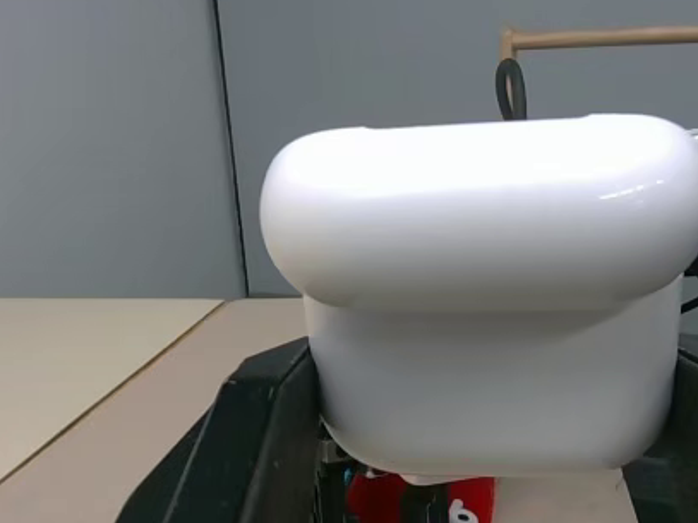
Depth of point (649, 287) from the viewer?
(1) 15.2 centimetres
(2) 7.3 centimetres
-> (2)
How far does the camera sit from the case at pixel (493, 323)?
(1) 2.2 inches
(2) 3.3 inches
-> (2)
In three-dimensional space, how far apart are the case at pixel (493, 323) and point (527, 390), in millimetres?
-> 10 millimetres
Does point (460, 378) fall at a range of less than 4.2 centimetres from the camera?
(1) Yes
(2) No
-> (2)
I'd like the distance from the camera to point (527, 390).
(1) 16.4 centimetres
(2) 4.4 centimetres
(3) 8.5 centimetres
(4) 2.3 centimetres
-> (3)
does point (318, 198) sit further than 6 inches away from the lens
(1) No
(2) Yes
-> (1)
